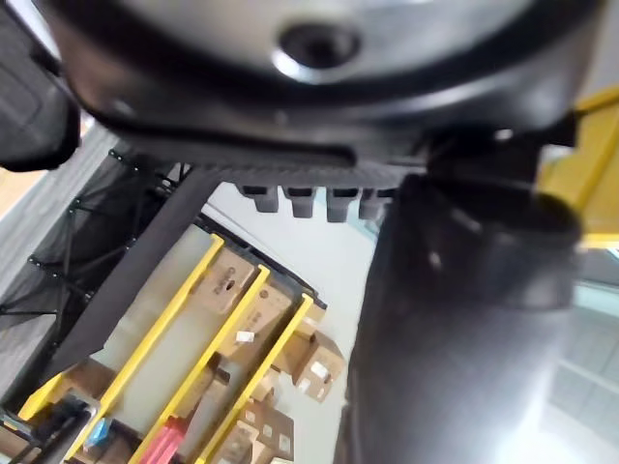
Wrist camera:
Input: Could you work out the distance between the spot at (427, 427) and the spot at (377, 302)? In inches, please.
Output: Close to 1.0 inches.
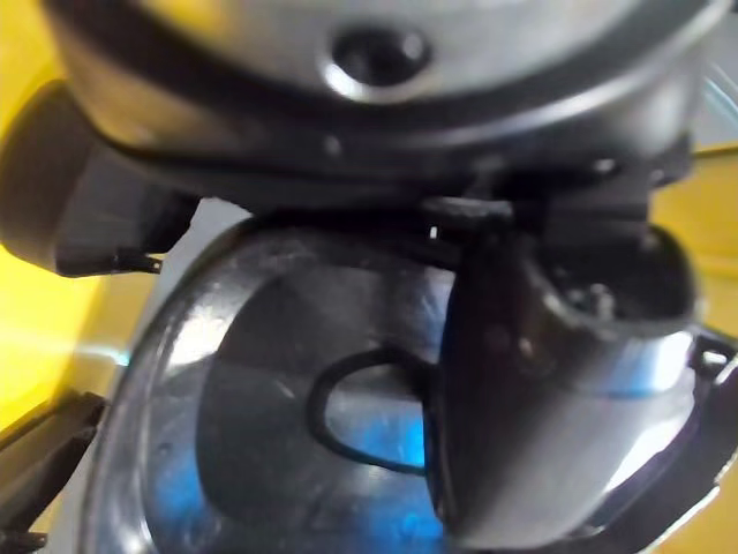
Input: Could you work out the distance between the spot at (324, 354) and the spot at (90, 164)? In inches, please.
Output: Close to 6.6 inches.
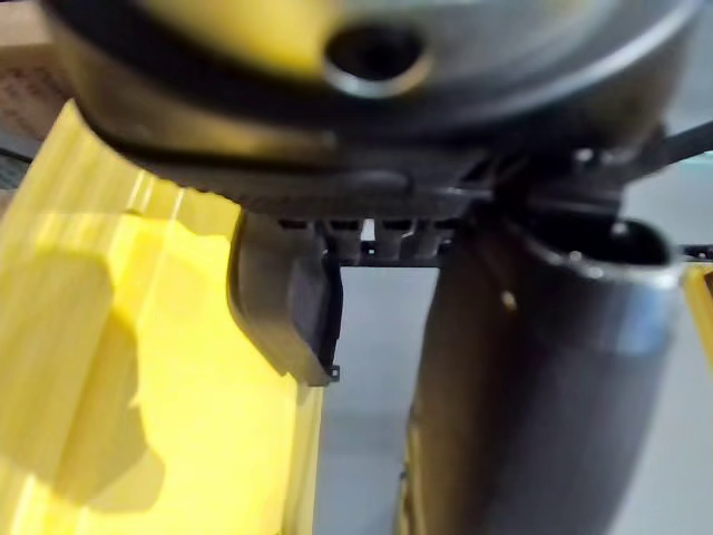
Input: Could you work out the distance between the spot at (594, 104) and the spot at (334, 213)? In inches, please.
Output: Close to 1.8 inches.
